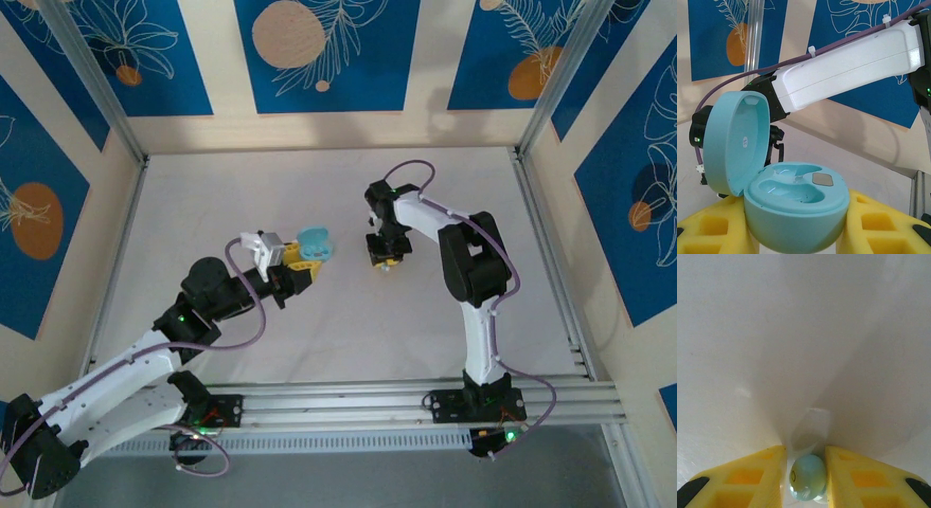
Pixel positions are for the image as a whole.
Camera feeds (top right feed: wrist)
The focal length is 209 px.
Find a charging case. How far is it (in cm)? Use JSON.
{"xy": [794, 209], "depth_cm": 6.5}
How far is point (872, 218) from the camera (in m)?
0.071
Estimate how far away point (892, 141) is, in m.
0.703
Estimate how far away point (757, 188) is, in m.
0.076
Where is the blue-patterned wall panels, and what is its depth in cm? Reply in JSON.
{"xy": [704, 42], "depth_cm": 66.8}
